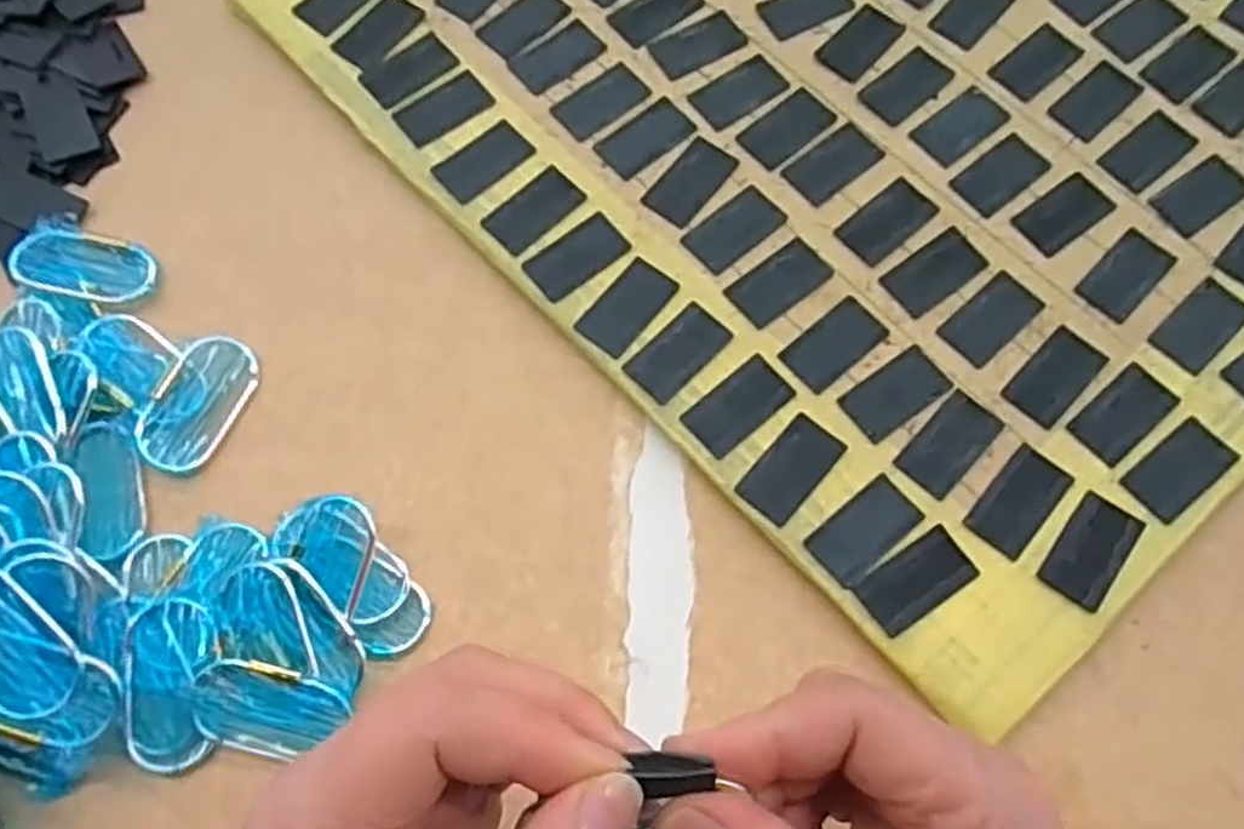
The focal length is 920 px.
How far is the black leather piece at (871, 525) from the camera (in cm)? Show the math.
Opposite edges: (823, 567), (900, 494)
True span ≈ 4.0 cm
Span in pixels = √((900 - 823)² + (567 - 494)²) = 106 px
Distance from the camera = focal length · true span / span in pixels = 920 · 4.0 / 106 = 34.7 cm
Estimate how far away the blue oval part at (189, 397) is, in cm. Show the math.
Opposite edges: (240, 340), (152, 469)
True span ≈ 6.2 cm
Span in pixels = √((240 - 152)² + (469 - 340)²) = 156 px
Distance from the camera = focal length · true span / span in pixels = 920 · 6.2 / 156 = 36.6 cm
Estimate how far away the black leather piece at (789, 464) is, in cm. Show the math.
Opposite edges: (824, 429), (755, 510)
True span ≈ 4.1 cm
Span in pixels = √((824 - 755)² + (510 - 429)²) = 106 px
Distance from the camera = focal length · true span / span in pixels = 920 · 4.1 / 106 = 35.6 cm
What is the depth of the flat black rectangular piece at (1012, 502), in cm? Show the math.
Opposite edges: (1049, 461), (988, 543)
True span ≈ 3.8 cm
Span in pixels = √((1049 - 988)² + (543 - 461)²) = 102 px
Distance from the camera = focal length · true span / span in pixels = 920 · 3.8 / 102 = 34.3 cm
